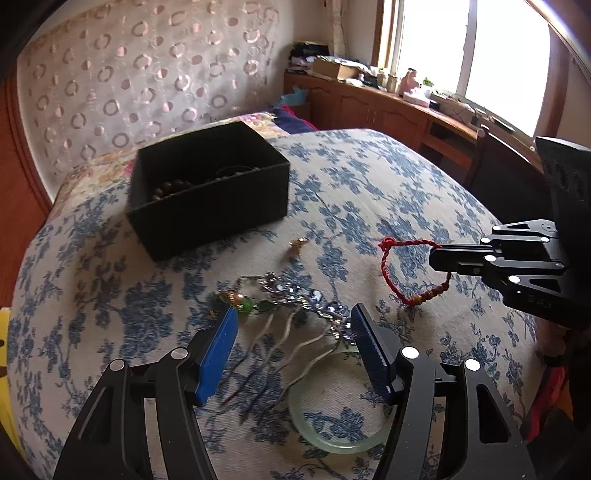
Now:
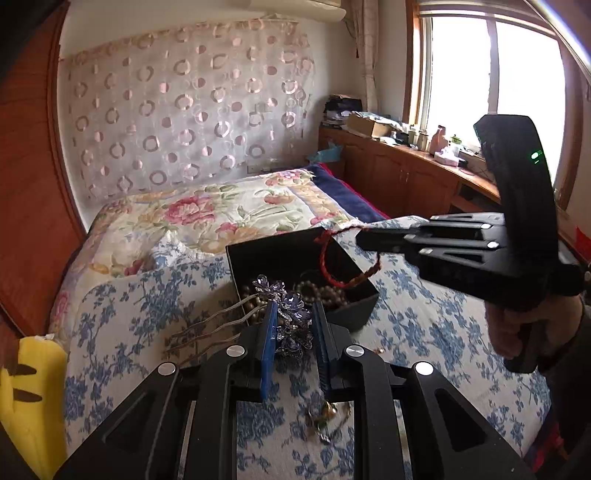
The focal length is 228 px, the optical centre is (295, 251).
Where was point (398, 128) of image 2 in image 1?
[365, 71]
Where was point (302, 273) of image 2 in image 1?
[219, 171]
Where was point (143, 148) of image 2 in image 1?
[104, 113]
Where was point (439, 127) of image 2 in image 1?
[408, 70]
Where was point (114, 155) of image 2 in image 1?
[75, 126]
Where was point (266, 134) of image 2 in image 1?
[228, 83]
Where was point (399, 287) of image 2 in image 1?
[337, 181]
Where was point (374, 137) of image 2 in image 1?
[340, 79]
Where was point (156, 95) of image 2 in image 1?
[115, 60]
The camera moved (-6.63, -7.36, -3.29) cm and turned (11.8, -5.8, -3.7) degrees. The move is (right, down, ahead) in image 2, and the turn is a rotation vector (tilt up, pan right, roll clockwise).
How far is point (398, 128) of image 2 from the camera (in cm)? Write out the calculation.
In image 1: (365, 71)
Lens distortion: too large to triangulate
Depth ~ 152.4 cm
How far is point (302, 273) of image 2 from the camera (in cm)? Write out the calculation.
In image 1: (219, 171)
Lens distortion: too large to triangulate
Depth ~ 29.8 cm
